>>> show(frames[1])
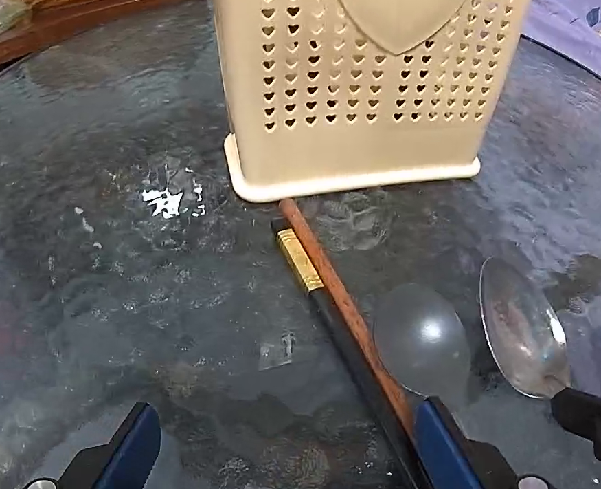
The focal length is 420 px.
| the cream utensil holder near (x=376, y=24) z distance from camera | 142 mm |
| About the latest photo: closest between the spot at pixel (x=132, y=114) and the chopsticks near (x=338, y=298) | The chopsticks near (x=338, y=298) |
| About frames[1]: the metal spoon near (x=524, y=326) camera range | 135 mm |
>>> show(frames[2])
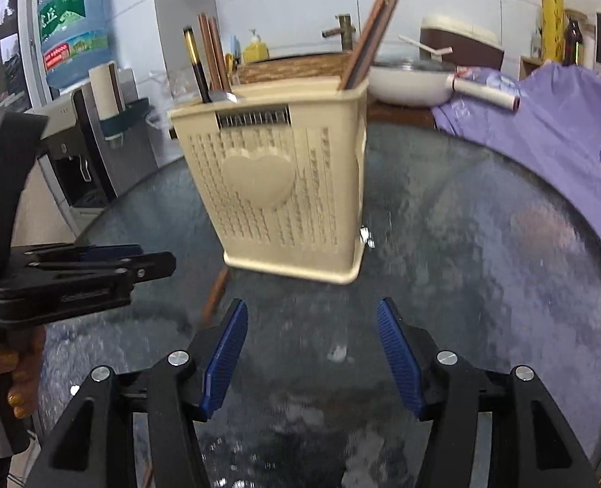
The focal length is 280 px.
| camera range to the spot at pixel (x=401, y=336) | 89 mm |
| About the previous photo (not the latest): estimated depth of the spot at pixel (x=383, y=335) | 142 mm |
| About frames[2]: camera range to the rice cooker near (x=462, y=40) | 582 mm |
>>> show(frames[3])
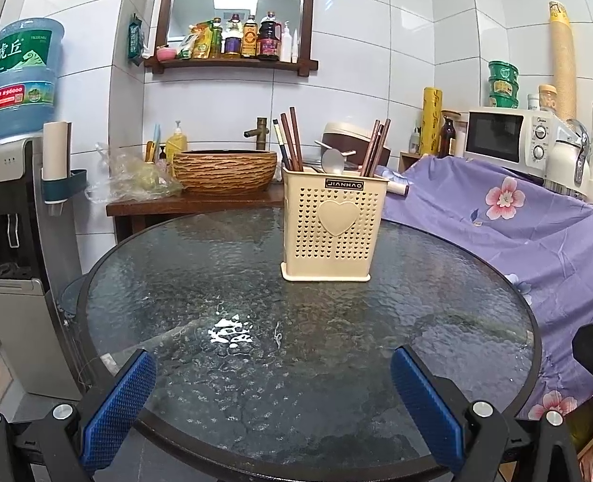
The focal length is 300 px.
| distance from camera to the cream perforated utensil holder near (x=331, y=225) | 398 mm |
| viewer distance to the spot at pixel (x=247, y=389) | 225 mm |
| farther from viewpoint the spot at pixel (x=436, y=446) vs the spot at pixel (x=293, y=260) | The spot at pixel (x=293, y=260) |
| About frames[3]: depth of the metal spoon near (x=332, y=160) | 398 mm |
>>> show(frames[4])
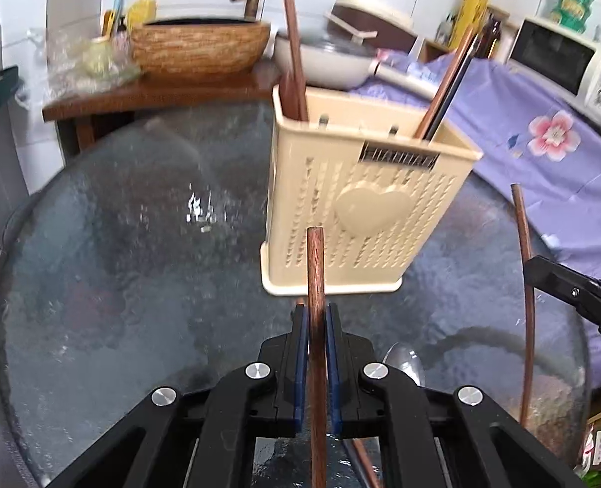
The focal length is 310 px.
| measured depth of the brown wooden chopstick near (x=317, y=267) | 127 mm |
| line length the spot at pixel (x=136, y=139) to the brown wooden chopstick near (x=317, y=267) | 436 mm |
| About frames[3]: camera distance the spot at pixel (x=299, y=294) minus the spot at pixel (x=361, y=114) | -968 mm |
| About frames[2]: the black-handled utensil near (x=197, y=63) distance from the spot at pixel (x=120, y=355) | 268 mm |
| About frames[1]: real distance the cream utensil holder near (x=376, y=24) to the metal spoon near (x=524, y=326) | 123 mm |
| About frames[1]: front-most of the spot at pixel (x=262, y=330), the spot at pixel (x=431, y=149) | The spot at pixel (x=262, y=330) |
